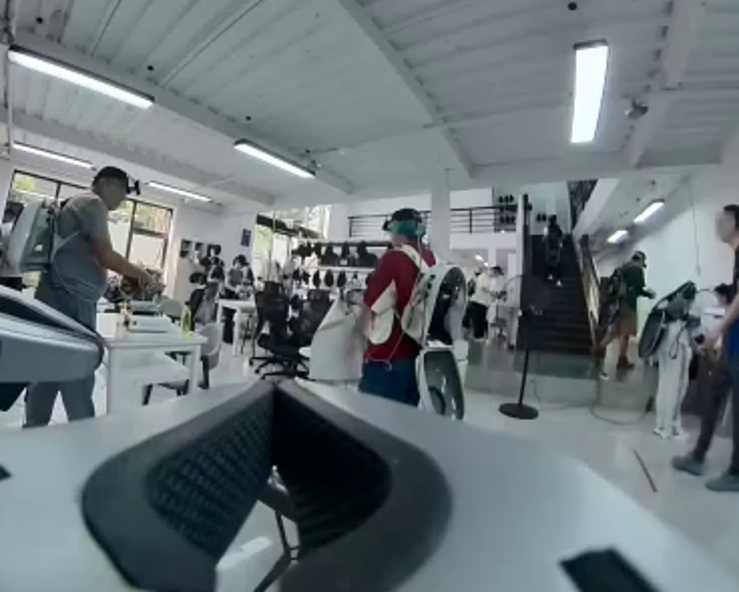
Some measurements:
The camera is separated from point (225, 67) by 1.79 m.
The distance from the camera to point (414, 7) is 1.37 m.
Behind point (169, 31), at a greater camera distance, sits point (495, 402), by 2.25 m.
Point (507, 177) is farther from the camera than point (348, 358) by 1.67 m.
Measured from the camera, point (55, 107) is 1.77 m away.
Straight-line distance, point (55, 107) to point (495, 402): 6.25 m.
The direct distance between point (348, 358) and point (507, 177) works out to 3.19 m.
